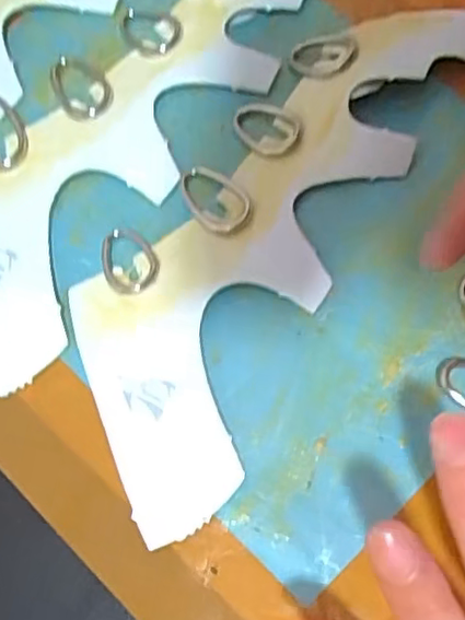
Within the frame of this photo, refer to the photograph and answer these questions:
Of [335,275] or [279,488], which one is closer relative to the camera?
[279,488]

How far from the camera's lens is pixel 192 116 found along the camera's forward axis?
0.288 meters

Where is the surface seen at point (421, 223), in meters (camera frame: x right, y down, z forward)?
(0.071, -0.031, 0.263)

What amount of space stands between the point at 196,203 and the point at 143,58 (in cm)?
6.9

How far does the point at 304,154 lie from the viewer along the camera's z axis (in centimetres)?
27.2

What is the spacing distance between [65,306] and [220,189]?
0.240ft

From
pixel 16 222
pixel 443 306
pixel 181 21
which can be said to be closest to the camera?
pixel 443 306

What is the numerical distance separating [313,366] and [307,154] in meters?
0.083

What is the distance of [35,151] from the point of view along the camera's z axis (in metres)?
0.286

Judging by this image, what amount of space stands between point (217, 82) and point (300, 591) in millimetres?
198

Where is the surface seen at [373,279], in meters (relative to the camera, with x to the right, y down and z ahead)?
(0.052, -0.010, 0.256)

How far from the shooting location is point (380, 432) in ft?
0.749

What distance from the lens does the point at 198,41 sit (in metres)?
0.299

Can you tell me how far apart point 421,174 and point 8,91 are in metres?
0.167

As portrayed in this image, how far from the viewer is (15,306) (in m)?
0.259

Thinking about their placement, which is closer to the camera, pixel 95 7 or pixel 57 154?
pixel 57 154

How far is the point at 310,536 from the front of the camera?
8.47 inches

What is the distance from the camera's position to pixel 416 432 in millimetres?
228

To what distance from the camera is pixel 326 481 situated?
22.3 centimetres

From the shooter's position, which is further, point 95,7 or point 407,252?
point 95,7

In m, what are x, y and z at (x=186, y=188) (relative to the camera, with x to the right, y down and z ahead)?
(-0.017, -0.044, 0.275)

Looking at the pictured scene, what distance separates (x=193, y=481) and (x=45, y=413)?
61 mm

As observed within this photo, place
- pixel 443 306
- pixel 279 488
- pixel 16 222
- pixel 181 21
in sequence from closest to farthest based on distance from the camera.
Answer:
pixel 279 488 < pixel 443 306 < pixel 16 222 < pixel 181 21
